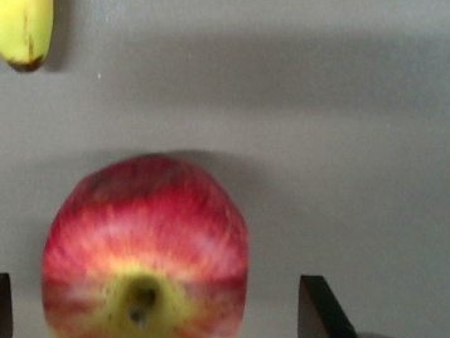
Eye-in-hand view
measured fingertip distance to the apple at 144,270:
31 mm
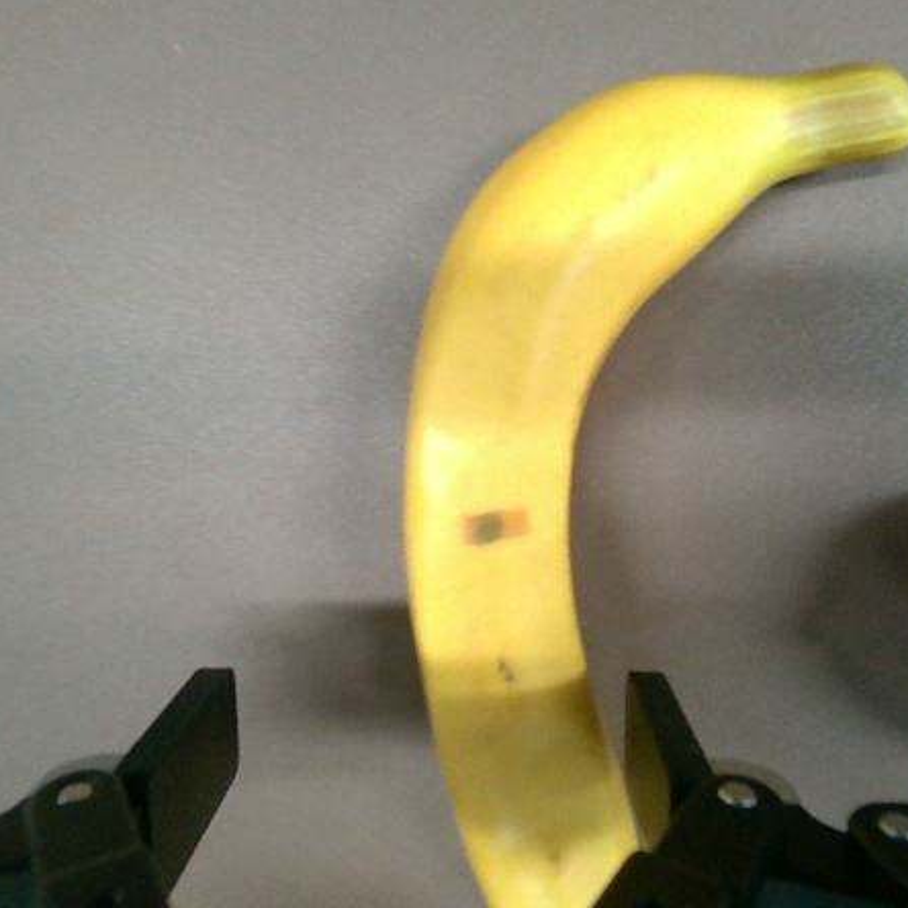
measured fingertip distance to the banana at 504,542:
49 mm
